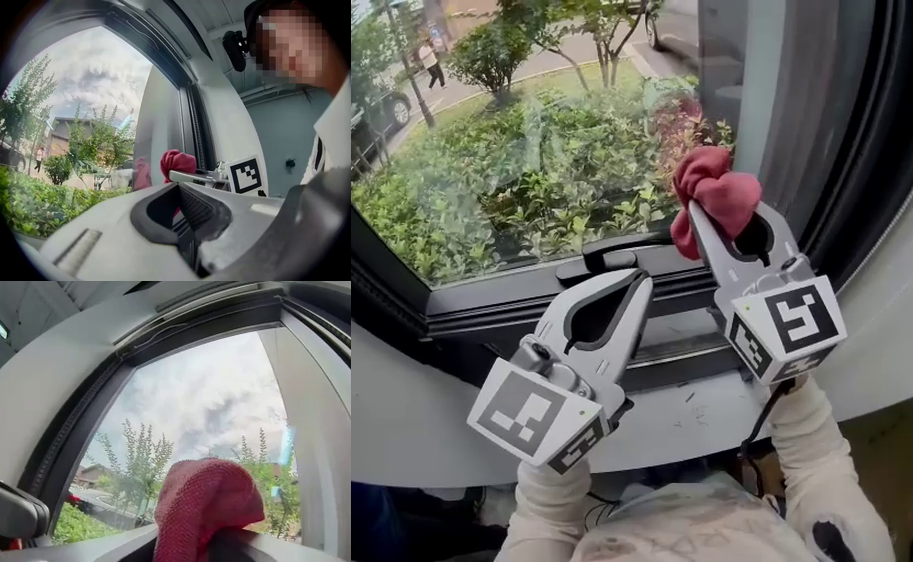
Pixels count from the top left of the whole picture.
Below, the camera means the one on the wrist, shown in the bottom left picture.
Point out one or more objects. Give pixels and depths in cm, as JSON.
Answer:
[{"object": "cloth", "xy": [200, 509], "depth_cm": 5.8}]

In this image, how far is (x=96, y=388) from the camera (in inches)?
21.44

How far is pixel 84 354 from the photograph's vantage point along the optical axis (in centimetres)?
56.0

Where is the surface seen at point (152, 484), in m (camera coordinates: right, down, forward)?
(-0.539, 1.391, 3.081)

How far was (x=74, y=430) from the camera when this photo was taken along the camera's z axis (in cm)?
44.8

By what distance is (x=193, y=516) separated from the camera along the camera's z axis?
56 millimetres

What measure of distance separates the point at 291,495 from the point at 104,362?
91.88 inches

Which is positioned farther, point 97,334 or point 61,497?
point 97,334

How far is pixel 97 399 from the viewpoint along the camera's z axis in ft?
1.79

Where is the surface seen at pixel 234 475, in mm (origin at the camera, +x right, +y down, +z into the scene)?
(31, 27, 68)

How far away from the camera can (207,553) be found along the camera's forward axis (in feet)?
0.21

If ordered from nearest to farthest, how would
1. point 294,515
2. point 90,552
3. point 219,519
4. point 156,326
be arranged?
1. point 90,552
2. point 219,519
3. point 156,326
4. point 294,515

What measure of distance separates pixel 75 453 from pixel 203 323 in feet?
1.99

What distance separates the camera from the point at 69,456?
16.30 inches

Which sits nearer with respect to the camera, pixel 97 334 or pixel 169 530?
pixel 169 530

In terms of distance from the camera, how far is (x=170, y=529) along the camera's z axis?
0.06 m

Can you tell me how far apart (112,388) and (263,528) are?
2580 millimetres

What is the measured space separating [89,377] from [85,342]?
16.1cm
